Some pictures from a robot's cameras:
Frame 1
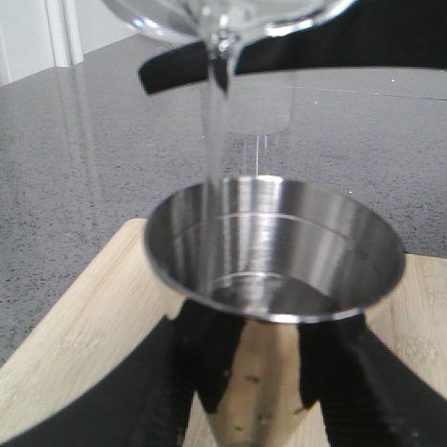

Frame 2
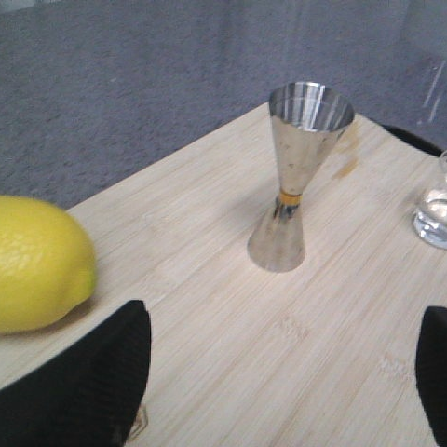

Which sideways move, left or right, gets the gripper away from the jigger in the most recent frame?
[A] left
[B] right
[A]
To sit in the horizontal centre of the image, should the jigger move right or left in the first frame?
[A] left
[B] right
[A]
